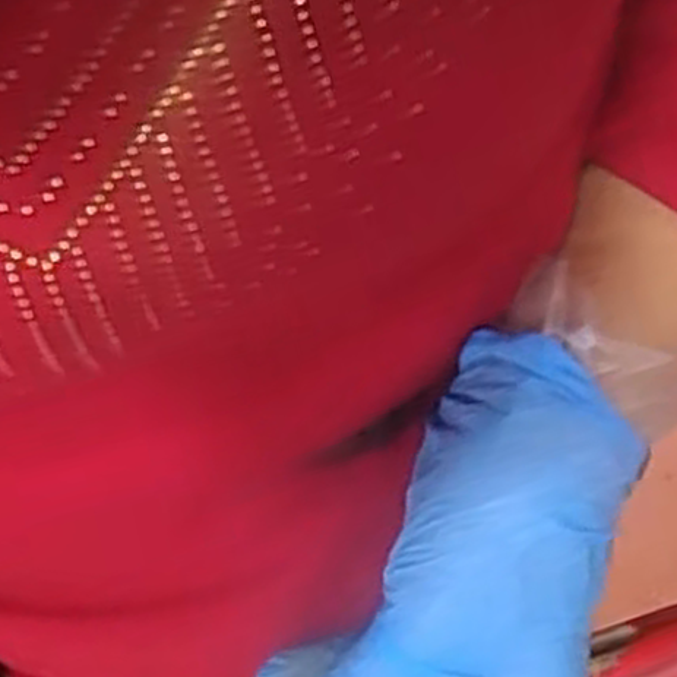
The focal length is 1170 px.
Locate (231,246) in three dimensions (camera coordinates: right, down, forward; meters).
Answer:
(-0.019, -0.017, 0.209)

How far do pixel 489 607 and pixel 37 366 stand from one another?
11.2 cm

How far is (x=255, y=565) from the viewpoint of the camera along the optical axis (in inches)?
13.98

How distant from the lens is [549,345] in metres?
0.281

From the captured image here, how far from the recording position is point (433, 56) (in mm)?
196

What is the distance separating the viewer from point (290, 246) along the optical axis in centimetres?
21.4

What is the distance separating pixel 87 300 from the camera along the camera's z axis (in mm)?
210

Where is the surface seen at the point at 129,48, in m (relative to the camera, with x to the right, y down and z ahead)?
(-0.034, -0.048, 0.193)

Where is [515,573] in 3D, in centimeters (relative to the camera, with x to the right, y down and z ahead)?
(4.0, 5.2, 26.1)

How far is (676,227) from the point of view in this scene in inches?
11.80

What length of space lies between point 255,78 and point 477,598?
0.130 m

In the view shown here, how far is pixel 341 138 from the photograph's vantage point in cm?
20.3

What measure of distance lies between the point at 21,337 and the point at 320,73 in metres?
0.071

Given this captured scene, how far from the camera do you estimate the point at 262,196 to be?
206 mm

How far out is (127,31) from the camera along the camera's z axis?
19.2 cm
